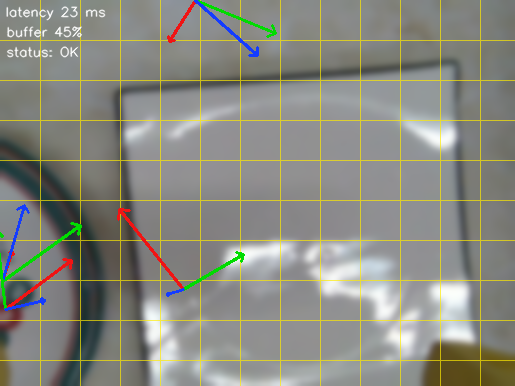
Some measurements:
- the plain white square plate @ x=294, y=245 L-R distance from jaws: 5.2 centimeters to the right.
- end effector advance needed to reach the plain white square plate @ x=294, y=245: 17.0 centimeters.
